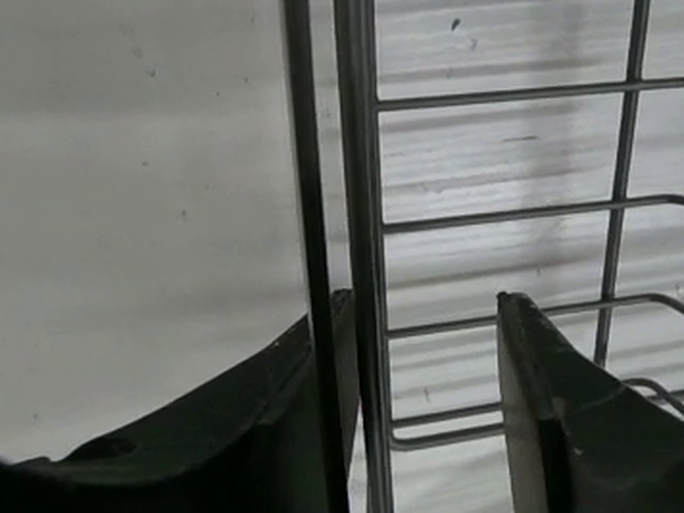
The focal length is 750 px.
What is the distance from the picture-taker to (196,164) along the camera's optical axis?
0.19 meters

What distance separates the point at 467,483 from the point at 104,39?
0.18 meters

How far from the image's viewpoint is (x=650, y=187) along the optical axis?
20.8 cm

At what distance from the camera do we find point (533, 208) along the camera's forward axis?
0.670ft

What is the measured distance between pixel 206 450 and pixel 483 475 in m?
0.20

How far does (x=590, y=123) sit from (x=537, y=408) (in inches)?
5.05

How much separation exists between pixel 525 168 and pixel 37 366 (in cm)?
13.8

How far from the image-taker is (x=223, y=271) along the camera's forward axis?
7.95 inches

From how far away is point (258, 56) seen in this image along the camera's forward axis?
17.4 centimetres

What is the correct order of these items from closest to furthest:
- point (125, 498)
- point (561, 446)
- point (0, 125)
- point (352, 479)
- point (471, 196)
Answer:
1. point (125, 498)
2. point (561, 446)
3. point (0, 125)
4. point (471, 196)
5. point (352, 479)

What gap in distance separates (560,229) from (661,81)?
5.0 cm

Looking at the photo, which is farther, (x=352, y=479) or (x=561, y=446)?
(x=352, y=479)

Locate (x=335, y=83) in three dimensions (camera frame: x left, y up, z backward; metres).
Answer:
(0.001, 0.042, -0.182)

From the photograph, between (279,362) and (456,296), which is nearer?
(279,362)

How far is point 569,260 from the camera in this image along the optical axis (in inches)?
8.55

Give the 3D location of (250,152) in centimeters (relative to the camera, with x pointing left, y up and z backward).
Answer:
(2.1, 2.5, -18.6)

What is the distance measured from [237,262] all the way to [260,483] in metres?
0.12

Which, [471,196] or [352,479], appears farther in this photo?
[352,479]

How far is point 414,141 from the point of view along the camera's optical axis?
19.0 cm

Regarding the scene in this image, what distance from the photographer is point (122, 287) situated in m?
0.20

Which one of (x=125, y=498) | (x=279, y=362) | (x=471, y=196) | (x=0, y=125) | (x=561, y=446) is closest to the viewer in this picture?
(x=125, y=498)

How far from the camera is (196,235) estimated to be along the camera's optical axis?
0.642ft

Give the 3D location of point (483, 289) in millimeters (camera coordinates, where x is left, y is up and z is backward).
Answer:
(-42, -10, -218)
